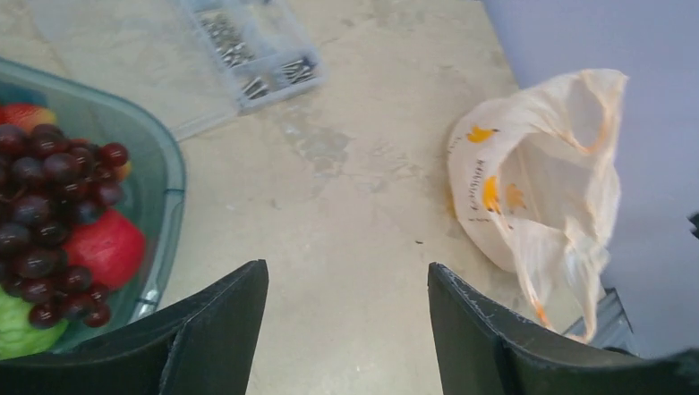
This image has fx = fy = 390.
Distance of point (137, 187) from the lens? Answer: approx. 39.8 centimetres
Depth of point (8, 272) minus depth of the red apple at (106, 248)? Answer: approx. -6.9 centimetres
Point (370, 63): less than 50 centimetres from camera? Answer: nope
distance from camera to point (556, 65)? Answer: approx. 78.3 centimetres
